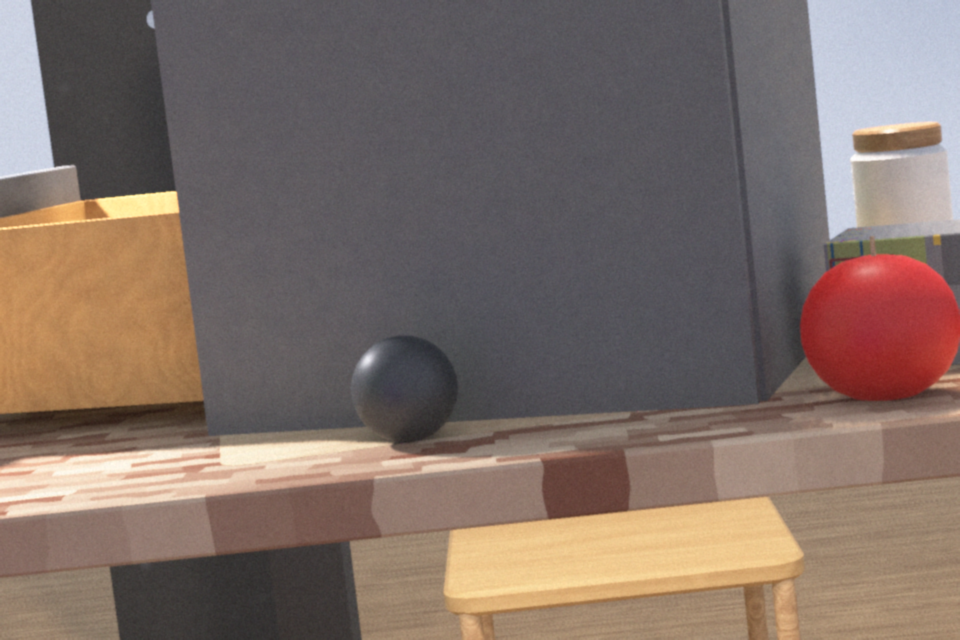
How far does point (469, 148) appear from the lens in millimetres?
1122

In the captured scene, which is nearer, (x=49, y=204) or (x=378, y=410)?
(x=378, y=410)

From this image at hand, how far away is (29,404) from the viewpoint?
49.53 inches

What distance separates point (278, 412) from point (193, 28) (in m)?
0.222

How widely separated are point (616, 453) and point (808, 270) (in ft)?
0.991

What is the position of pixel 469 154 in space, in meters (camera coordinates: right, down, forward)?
(-0.006, -0.090, 1.122)

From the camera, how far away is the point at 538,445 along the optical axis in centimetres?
105.2

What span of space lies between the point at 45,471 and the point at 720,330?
0.378 m

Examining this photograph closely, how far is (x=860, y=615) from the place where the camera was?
3.820 meters

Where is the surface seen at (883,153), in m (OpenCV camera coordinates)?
(0.282, -0.116, 1.448)

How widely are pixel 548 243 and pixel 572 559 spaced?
4.973ft

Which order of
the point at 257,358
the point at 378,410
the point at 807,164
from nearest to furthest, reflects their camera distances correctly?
the point at 378,410
the point at 257,358
the point at 807,164

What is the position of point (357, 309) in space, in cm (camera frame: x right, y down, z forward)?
(-6.8, -0.6, 115.6)

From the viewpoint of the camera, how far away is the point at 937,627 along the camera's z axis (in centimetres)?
369.2

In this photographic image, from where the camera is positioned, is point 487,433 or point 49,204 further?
point 49,204

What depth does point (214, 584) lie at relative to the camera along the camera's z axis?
12.658 ft

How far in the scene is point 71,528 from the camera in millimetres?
1020

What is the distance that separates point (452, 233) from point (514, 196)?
4.1 centimetres

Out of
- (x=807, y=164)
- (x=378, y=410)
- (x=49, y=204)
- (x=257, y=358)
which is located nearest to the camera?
(x=378, y=410)

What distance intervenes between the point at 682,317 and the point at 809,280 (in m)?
0.190

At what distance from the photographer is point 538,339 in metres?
1.127

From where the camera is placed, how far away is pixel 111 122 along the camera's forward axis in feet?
12.315
